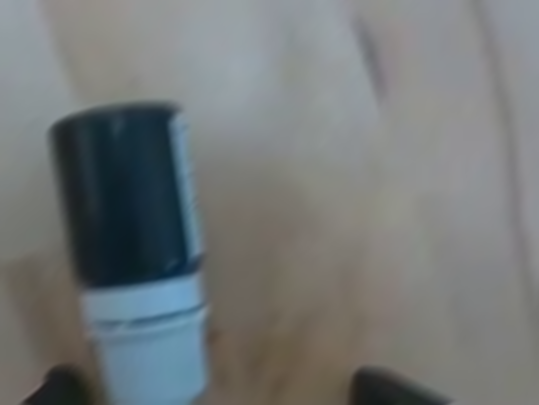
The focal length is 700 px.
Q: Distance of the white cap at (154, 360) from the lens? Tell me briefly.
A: About 9.5cm.
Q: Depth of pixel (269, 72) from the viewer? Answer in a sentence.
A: Pixel (269, 72) sits about 11.3cm away.
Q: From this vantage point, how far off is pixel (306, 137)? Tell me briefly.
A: 11.4cm, roughly.
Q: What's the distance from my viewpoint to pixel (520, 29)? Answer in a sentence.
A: Pixel (520, 29) sits about 11.8cm away.
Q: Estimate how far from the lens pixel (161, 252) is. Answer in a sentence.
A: Its depth is about 9.4cm.
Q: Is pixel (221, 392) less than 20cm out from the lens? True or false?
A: True.
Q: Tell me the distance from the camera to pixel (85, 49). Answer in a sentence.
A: I'd say 11.0cm.
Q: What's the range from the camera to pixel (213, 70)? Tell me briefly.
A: 11.2cm.
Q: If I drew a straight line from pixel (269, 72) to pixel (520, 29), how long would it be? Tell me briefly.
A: Approximately 3.9cm.
